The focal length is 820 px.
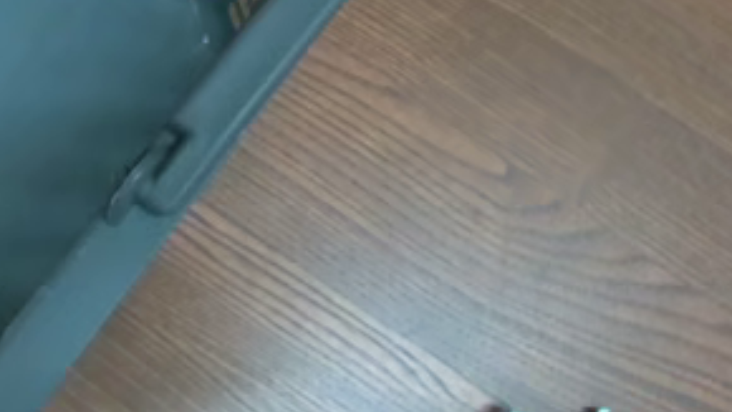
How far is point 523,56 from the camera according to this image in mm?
516

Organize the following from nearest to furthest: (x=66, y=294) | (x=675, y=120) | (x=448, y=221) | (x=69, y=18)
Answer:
(x=66, y=294) → (x=69, y=18) → (x=448, y=221) → (x=675, y=120)

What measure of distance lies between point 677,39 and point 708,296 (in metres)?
0.165

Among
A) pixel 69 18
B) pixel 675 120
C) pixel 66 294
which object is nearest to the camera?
pixel 66 294

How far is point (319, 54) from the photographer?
0.490 metres

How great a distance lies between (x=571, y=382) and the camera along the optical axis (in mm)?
490

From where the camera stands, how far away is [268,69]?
0.191 meters

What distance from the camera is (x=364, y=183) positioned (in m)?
0.483

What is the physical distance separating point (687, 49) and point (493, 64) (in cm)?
13.2

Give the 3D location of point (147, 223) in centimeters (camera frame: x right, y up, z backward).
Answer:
(-5.1, -0.4, -18.7)

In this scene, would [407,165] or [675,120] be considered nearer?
[407,165]

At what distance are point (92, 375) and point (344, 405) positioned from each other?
139 mm

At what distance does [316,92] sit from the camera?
48.6 cm

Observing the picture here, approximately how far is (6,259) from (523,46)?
32.9cm

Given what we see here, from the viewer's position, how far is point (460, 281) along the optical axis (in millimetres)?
486

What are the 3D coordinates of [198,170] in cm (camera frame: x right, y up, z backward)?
(-3.9, 0.8, -18.5)

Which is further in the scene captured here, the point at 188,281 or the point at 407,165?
the point at 407,165

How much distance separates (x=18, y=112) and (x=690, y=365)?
41.6cm

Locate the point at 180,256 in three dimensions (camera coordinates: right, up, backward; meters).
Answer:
(-0.105, -0.028, -0.456)

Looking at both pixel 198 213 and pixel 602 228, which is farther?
pixel 602 228

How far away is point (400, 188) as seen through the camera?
1.599 ft

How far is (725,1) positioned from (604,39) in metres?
0.093

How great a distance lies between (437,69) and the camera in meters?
0.503
